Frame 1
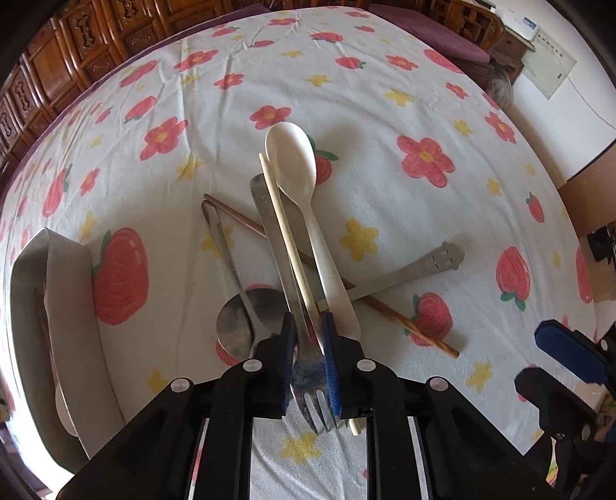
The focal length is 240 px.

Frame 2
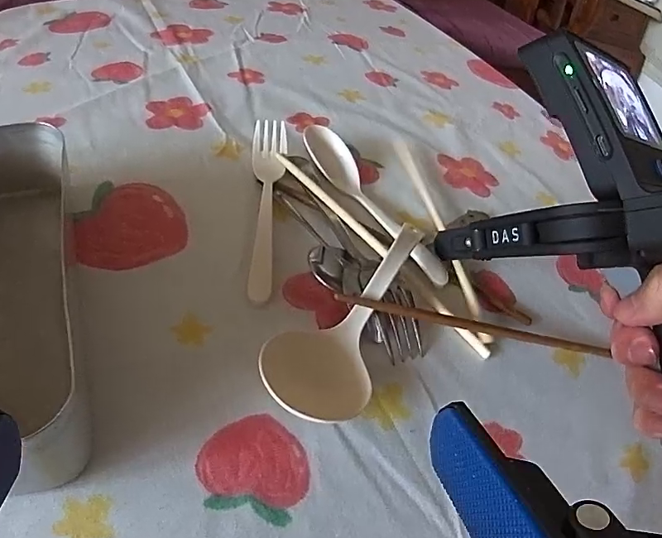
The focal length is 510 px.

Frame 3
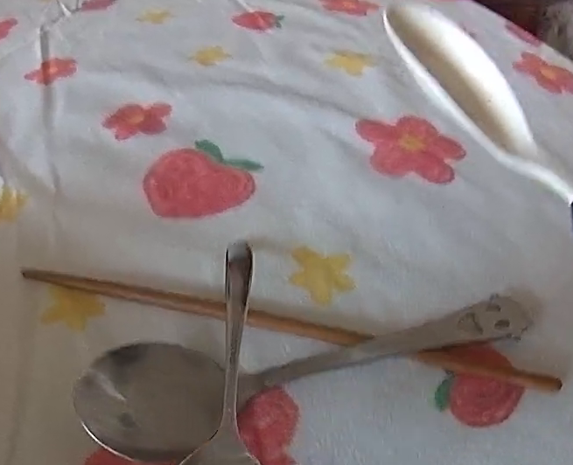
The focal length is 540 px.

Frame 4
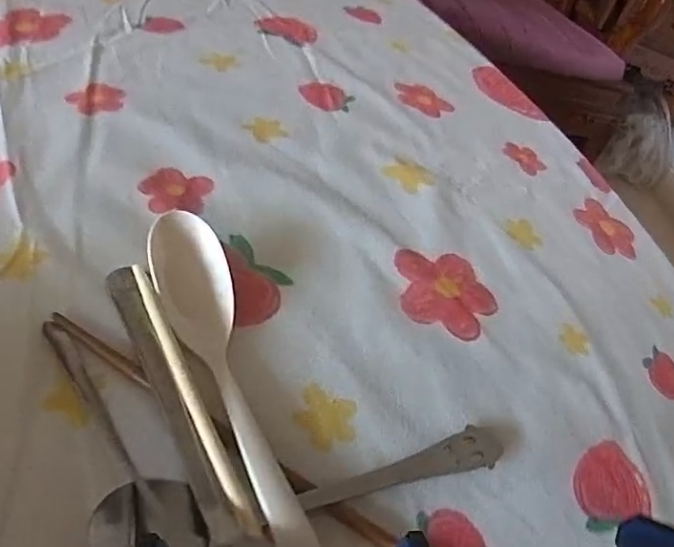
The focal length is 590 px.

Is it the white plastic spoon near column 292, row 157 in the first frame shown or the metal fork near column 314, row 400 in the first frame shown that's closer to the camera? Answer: The metal fork.
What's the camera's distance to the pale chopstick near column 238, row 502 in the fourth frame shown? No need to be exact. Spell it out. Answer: Eighteen centimetres.
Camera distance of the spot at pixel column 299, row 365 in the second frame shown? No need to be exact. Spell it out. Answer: Twenty-three centimetres.
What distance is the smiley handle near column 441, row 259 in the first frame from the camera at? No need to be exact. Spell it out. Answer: Fourteen centimetres.
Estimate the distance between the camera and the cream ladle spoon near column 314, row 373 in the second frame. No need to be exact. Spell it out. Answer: Twenty-three centimetres.
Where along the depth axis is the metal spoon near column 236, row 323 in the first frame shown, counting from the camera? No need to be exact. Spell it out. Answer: Thirteen centimetres.
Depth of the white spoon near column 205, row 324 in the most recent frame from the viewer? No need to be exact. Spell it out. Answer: Twenty-two centimetres.
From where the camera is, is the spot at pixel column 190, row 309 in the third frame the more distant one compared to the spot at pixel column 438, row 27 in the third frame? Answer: Yes.
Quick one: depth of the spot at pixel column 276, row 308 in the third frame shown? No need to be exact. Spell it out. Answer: Nineteen centimetres.
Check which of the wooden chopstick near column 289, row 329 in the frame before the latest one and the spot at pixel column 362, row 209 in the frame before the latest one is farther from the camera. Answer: The spot at pixel column 362, row 209 in the frame before the latest one.
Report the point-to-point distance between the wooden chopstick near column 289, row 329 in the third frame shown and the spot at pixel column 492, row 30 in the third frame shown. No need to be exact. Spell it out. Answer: Thirty-three centimetres.
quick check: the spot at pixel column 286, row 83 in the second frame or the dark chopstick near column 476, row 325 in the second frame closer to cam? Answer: The dark chopstick near column 476, row 325 in the second frame.
